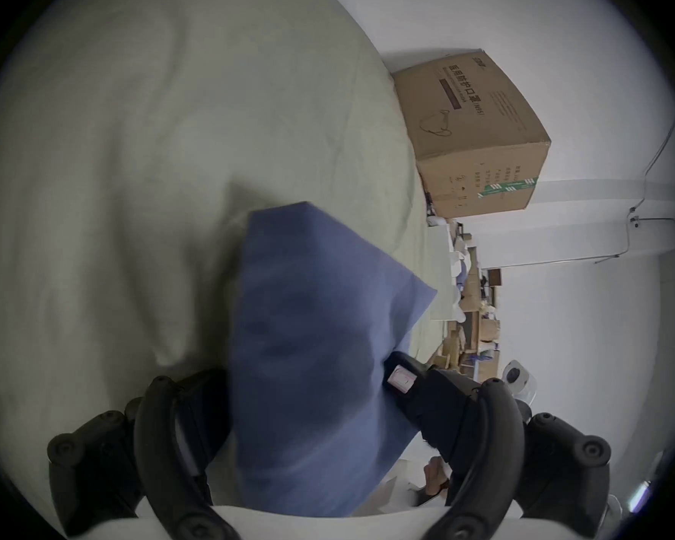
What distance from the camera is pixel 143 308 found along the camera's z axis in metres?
0.057

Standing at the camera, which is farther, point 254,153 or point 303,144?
point 303,144

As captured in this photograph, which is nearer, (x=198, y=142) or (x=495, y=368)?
(x=198, y=142)

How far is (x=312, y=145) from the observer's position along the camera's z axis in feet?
0.509

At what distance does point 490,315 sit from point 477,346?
21.06 inches

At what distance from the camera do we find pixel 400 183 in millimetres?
375

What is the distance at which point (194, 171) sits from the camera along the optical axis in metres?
0.077

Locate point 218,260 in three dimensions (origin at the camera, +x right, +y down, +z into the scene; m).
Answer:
(-0.053, -0.005, 0.088)

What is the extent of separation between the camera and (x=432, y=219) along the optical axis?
62.8cm

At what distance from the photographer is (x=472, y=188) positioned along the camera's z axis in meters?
0.715

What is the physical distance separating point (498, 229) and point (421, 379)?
111.17 inches

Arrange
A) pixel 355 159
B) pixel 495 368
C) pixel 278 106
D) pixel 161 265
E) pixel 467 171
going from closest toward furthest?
pixel 161 265 < pixel 278 106 < pixel 355 159 < pixel 467 171 < pixel 495 368

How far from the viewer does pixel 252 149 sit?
106 mm

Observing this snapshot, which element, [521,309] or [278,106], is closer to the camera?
[278,106]

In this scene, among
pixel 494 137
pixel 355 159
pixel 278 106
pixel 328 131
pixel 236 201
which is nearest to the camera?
pixel 236 201

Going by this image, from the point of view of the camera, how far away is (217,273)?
0.087 m

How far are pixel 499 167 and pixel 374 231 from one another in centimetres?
69.1

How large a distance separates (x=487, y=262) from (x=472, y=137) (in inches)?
91.99

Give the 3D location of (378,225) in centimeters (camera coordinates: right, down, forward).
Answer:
(5.0, -5.4, 25.3)

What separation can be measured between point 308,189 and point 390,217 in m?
0.178

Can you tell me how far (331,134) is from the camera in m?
0.181

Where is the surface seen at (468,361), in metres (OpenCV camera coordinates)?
(1.417, 0.974, 1.917)

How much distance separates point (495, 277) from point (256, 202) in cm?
307.2
